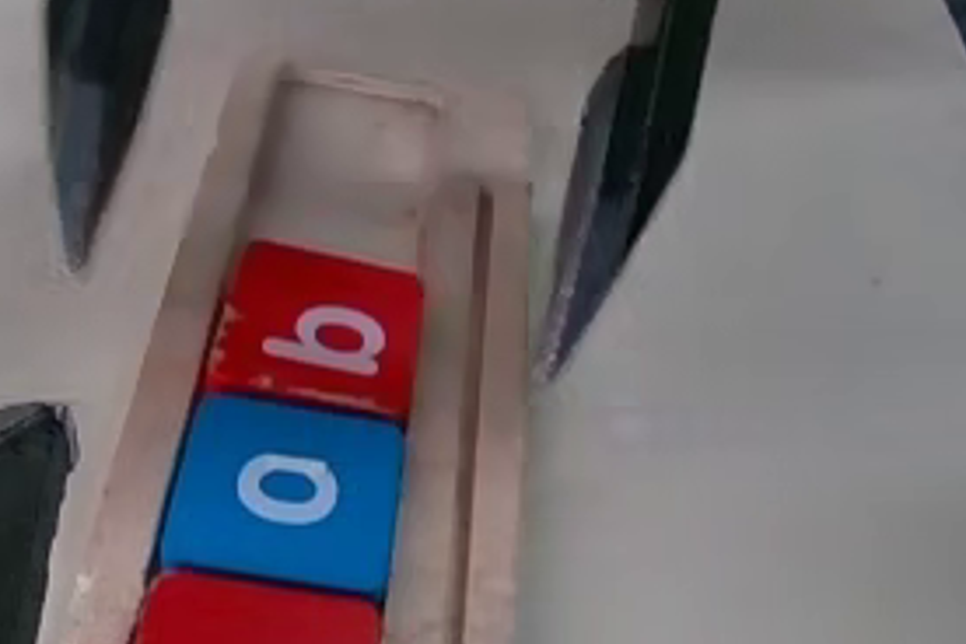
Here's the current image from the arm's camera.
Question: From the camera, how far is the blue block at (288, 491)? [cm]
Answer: 19.9 cm

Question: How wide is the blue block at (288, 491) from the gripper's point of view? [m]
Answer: 0.032 m

